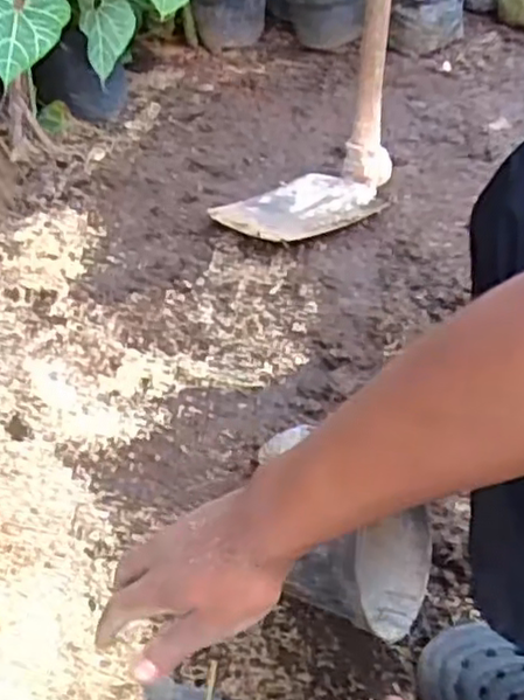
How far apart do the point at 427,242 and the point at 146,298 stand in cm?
39.7

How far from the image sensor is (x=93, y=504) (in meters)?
0.80

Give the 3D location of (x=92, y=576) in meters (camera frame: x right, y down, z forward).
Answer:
(-0.159, 0.211, 0.723)

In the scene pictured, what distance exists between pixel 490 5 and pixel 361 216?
828 mm

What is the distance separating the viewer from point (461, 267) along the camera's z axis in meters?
1.04

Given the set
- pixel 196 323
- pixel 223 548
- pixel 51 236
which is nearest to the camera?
pixel 223 548

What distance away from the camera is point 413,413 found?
0.36m

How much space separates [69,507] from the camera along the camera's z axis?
2.534 feet

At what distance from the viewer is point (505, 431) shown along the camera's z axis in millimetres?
345

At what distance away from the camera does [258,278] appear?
1.06 metres

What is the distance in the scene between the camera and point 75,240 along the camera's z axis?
1.15 m

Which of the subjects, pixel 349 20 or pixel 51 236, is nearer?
pixel 51 236

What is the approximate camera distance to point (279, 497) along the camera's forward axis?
43.0cm

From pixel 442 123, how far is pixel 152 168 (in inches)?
19.43

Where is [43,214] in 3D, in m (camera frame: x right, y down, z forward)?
(-0.343, -0.213, 1.186)

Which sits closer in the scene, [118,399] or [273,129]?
[118,399]

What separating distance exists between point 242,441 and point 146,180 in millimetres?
581

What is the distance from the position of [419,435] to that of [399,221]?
0.82 meters

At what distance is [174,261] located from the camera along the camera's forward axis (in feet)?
3.64

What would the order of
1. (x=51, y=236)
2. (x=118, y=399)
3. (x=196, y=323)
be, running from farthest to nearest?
(x=51, y=236) → (x=196, y=323) → (x=118, y=399)

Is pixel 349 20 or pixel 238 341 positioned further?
pixel 349 20

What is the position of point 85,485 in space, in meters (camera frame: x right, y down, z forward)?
(-0.188, 0.144, 0.818)

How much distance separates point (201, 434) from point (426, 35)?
3.323 feet
